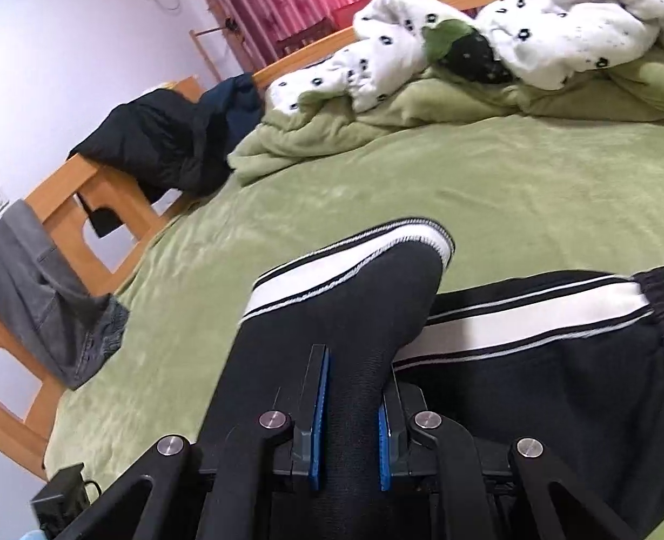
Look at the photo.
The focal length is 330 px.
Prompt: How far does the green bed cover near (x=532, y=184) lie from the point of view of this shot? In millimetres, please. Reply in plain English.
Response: From the viewpoint of this photo, the green bed cover near (x=532, y=184) is 362 mm away.

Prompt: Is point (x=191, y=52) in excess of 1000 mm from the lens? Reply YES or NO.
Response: YES

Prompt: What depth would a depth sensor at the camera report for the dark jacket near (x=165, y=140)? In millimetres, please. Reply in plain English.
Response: The dark jacket near (x=165, y=140) appears at a camera distance of 849 mm.

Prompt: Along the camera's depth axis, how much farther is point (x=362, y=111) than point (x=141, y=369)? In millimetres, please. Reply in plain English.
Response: The distance from the camera to point (x=362, y=111) exceeds that to point (x=141, y=369) by 201 mm.

